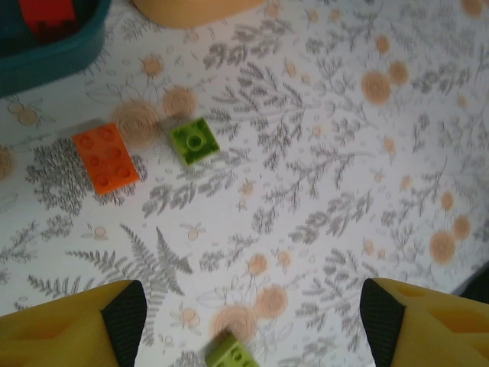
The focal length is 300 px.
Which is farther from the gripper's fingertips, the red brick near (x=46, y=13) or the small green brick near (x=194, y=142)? the red brick
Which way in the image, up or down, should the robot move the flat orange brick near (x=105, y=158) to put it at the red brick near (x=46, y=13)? up
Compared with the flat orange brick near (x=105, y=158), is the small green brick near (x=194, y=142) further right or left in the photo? right
